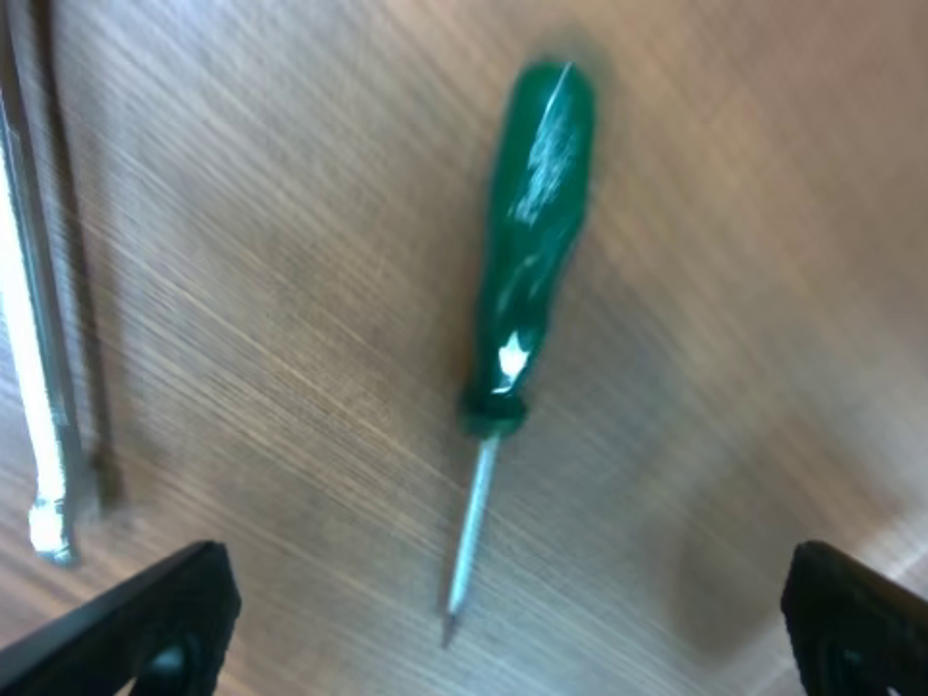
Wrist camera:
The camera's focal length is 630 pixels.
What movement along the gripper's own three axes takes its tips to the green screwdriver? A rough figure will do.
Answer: Right: 0 centimeters / up: 5 centimeters / forward: 4 centimeters
